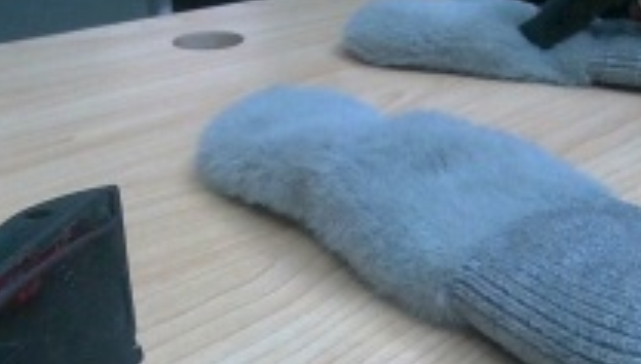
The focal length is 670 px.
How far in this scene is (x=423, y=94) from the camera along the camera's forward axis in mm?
385

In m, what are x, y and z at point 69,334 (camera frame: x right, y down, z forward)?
(-0.029, 0.018, 0.082)

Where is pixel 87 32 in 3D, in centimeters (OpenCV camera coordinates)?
(-17.0, -11.0, 51.5)

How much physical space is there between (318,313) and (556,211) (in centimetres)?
8.1

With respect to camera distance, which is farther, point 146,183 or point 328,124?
point 146,183

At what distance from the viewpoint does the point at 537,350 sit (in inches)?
6.64

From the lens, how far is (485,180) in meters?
0.230

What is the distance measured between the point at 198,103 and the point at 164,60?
86mm

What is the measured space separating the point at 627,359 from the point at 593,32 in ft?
0.961

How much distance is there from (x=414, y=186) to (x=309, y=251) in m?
0.046

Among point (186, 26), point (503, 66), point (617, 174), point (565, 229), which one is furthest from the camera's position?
point (186, 26)

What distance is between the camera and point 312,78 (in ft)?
1.356

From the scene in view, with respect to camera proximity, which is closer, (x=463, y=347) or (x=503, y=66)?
(x=463, y=347)

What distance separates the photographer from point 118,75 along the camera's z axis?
426 mm

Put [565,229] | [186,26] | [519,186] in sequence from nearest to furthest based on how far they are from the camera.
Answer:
[565,229] → [519,186] → [186,26]

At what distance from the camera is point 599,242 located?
0.181 m

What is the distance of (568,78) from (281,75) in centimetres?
17.5

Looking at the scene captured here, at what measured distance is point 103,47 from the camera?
476 mm

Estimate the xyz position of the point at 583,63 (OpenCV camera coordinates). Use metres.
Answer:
(0.159, -0.072, 0.391)

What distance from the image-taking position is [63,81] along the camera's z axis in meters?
0.415

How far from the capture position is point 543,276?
0.175 meters

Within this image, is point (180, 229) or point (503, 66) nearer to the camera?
point (180, 229)

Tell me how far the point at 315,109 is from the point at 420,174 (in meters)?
0.076
